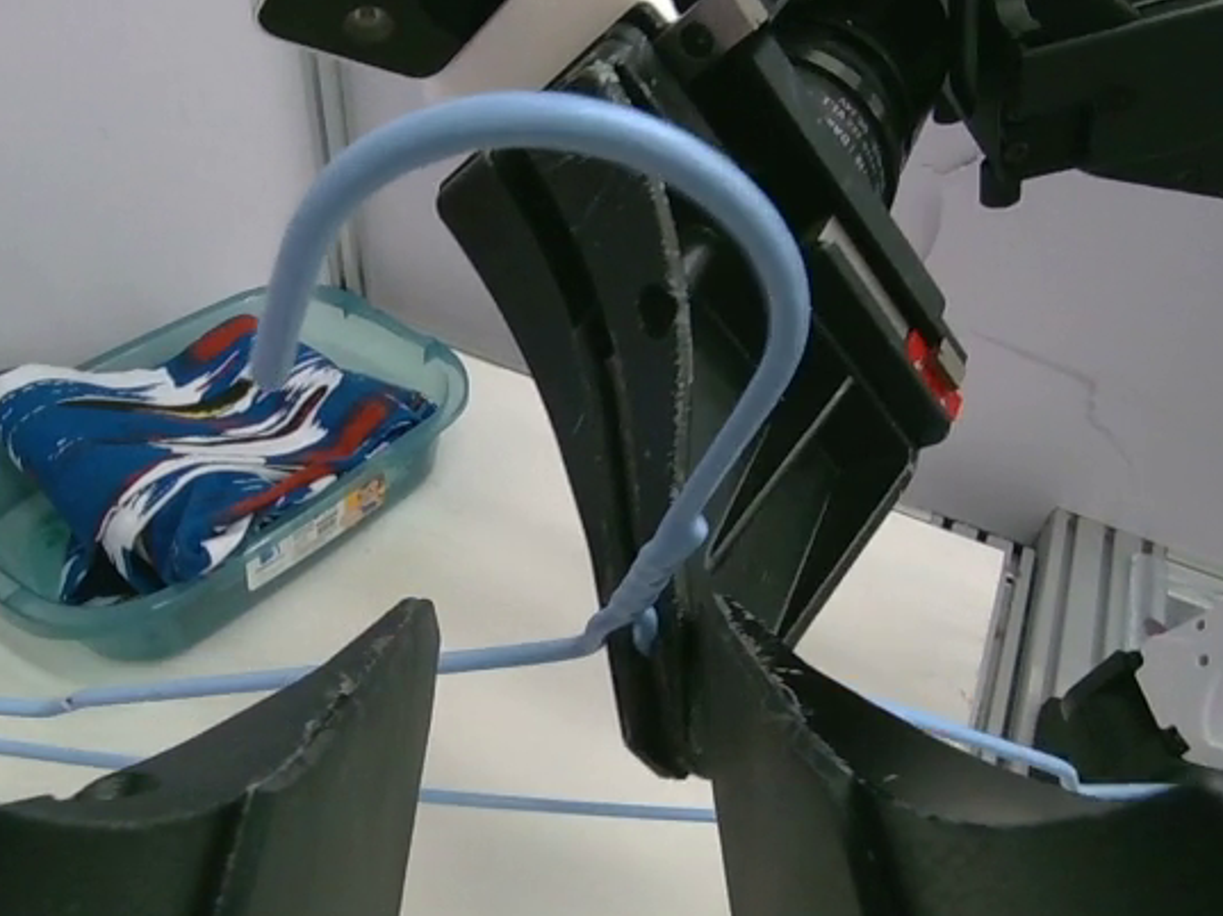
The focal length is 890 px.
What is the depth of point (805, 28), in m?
0.204
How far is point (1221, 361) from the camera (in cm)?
63.8
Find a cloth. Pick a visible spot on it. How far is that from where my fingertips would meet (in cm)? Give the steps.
Where the fingertips would meet: at (563, 623), depth ≈ 14.9 cm
Cloth: at (165, 463), depth ≈ 58.1 cm
Forward = object depth - fingertip depth = 58.1 - 14.9 = 43.2 cm
Right of the fingertips ≈ -26.7 cm
Down from the fingertips ≈ -5.3 cm
Straight-line distance = √(forward² + right² + down²) = √(43.2² + (-26.7)² + (-5.3)²) = 51.1 cm
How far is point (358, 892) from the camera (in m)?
0.103
